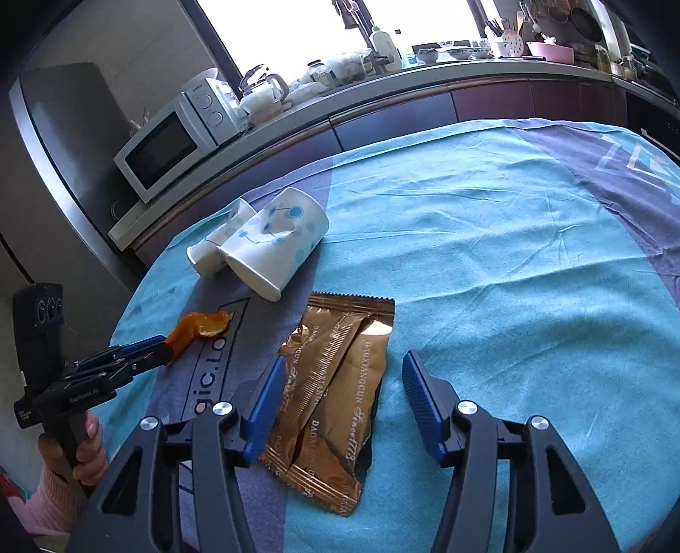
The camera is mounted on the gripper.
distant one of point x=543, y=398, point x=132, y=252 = point x=132, y=252
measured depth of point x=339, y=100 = 49.1 cm
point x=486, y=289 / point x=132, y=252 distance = 97.4 cm
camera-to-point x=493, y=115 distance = 53.0 cm
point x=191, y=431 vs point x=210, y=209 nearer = point x=191, y=431
